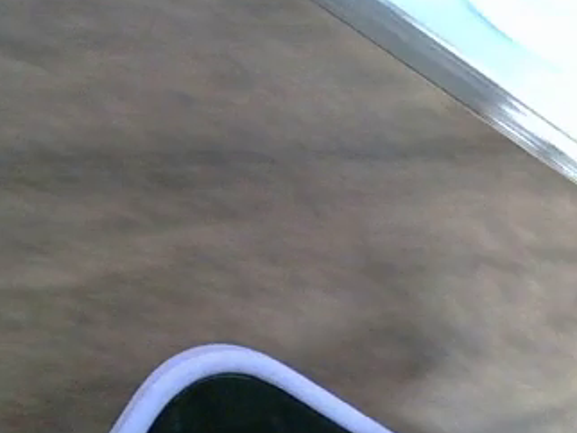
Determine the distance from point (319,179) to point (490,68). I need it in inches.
1.3 inches
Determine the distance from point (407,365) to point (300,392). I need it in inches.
0.8 inches
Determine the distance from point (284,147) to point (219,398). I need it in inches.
1.5 inches
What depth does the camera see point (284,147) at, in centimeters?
11.0 centimeters
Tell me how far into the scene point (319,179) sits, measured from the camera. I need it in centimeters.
11.2 centimeters
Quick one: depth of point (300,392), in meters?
0.105 meters
